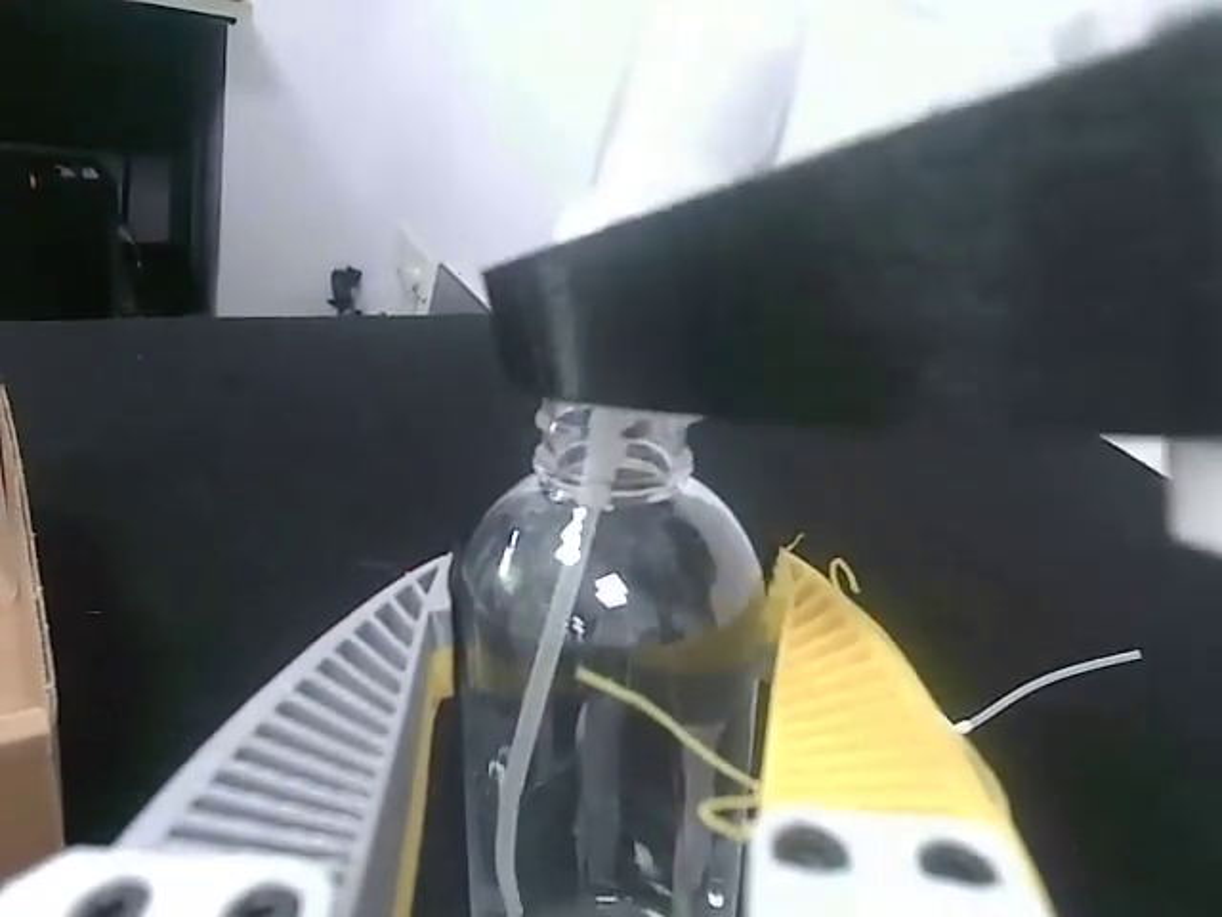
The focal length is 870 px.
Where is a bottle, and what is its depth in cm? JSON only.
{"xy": [608, 568], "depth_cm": 11.4}
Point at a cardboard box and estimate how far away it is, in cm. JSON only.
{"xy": [31, 822], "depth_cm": 19.7}
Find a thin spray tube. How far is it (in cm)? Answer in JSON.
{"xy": [604, 457], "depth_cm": 11.5}
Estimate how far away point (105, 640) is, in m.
0.287
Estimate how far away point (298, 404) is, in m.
0.446
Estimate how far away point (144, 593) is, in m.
0.308
